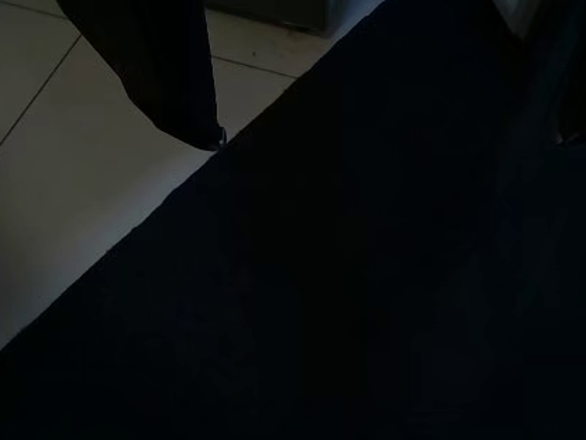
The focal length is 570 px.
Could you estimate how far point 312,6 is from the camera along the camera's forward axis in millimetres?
815

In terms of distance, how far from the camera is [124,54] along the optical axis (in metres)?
0.083

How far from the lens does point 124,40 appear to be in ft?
0.261

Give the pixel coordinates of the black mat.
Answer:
(316, 351)

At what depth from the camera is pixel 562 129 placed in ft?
0.339

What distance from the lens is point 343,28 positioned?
84.5cm

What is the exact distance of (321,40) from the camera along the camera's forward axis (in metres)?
0.839

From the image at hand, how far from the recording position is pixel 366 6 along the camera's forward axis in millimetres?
857
